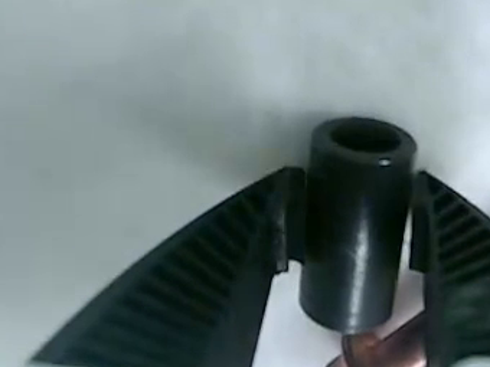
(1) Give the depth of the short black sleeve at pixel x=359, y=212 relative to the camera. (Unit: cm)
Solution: approx. 10.5 cm
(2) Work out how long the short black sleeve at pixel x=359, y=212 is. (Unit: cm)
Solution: approx. 3.7 cm
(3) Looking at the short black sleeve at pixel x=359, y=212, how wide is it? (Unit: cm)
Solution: approx. 1.7 cm
